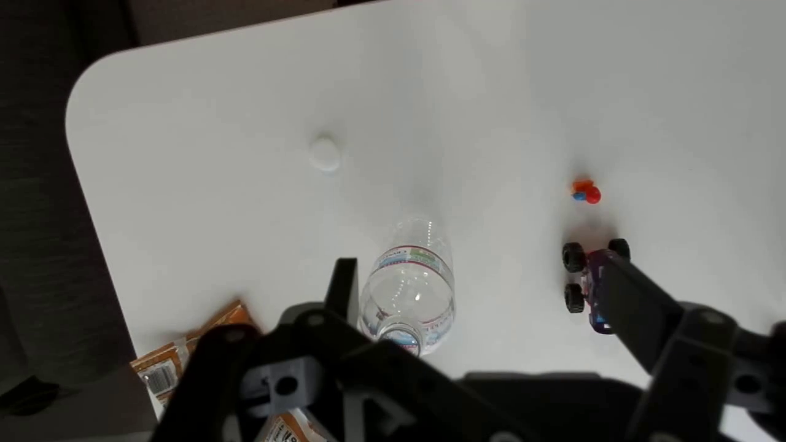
<question>Estimate the small white cap located at (325, 154)'s real width, not how big it looks in the image.</question>
<answer>2.9 centimeters.</answer>
